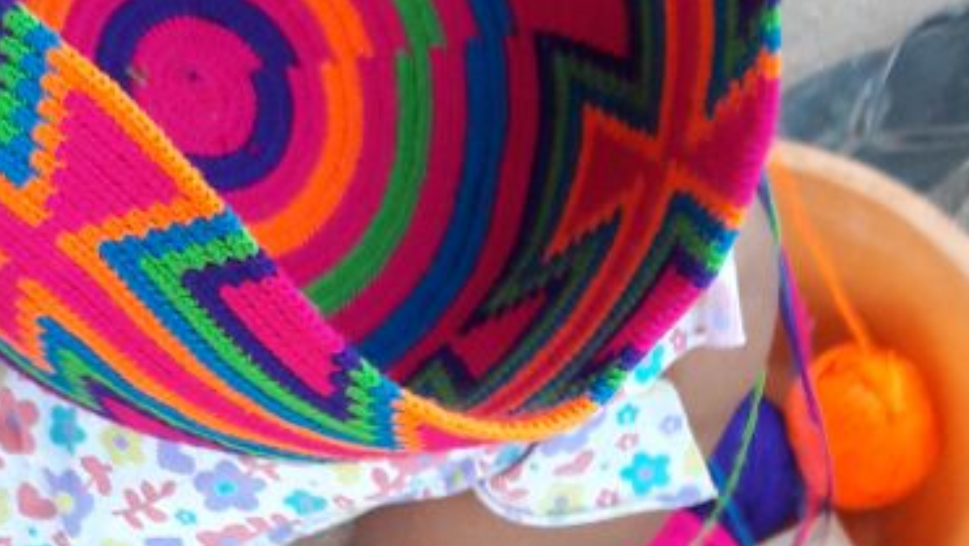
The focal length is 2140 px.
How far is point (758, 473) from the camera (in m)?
1.249
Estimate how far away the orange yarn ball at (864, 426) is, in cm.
124.1
